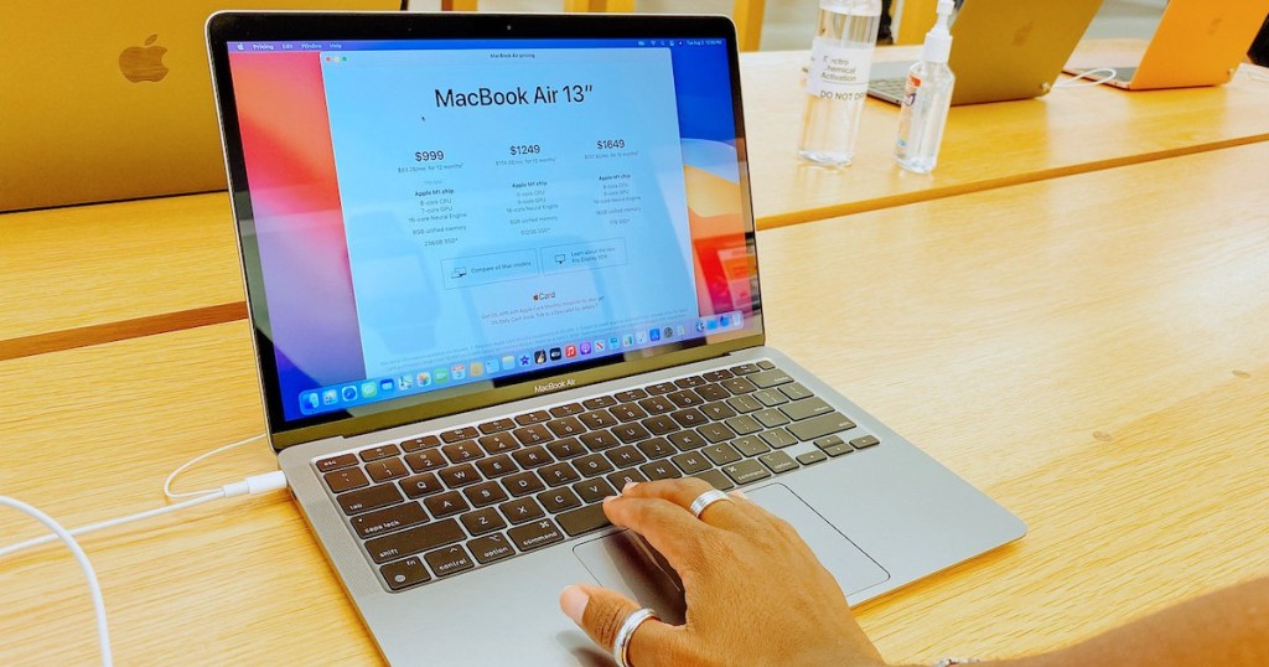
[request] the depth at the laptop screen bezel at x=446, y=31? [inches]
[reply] 27 in
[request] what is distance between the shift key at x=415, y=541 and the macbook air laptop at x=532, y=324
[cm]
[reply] 15 cm
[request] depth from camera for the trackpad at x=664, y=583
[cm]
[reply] 59 cm
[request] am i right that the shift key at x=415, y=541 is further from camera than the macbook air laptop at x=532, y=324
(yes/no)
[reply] no
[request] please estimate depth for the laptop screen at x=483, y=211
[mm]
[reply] 680 mm
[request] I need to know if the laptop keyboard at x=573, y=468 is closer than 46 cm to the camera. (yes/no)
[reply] no
